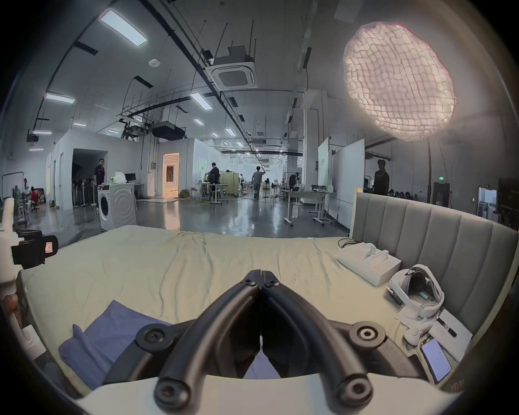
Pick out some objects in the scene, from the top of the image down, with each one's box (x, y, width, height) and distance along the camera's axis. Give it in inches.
ceiling air conditioner: [151, 121, 34, 19]; 217.3 in
white partition board: [326, 139, 39, 90]; 114.2 in
white folding table: [208, 183, 20, 21]; 237.0 in
white folding table: [284, 190, 51, 37]; 144.0 in
white box: [292, 204, 11, 14]; 153.5 in
white box: [337, 243, 64, 44]; 24.7 in
white VR controller: [363, 243, 26, 22]; 22.0 in

